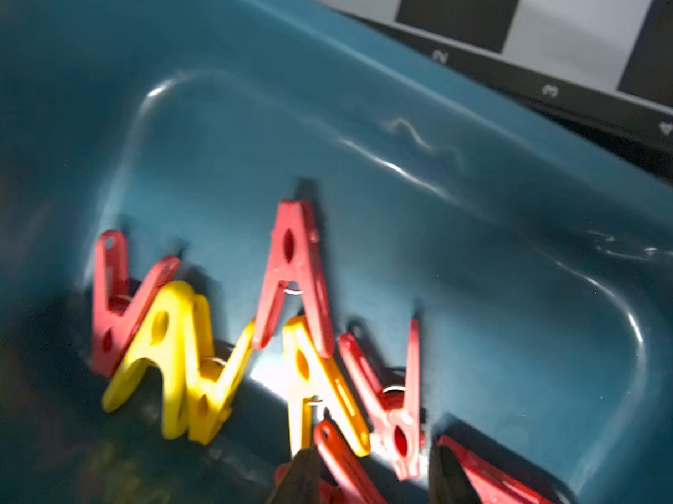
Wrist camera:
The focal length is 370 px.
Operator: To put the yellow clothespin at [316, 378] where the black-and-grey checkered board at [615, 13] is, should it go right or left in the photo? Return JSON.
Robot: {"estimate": "right"}
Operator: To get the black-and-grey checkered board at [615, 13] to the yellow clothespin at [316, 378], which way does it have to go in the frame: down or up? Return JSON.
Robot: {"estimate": "down"}
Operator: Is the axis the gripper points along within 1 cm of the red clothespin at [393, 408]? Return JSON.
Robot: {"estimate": false}
